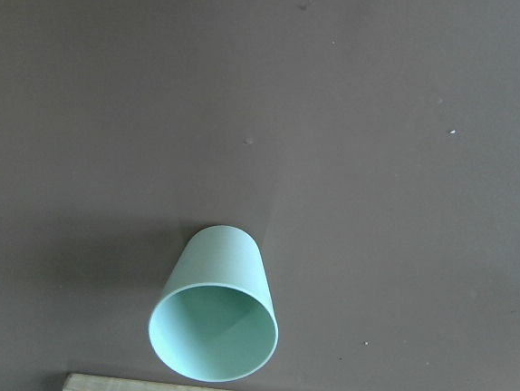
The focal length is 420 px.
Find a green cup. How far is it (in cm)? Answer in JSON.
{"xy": [216, 319], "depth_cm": 29.7}
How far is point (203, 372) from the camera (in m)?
0.266
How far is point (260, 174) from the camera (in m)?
0.300
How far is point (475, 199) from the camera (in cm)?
31.7
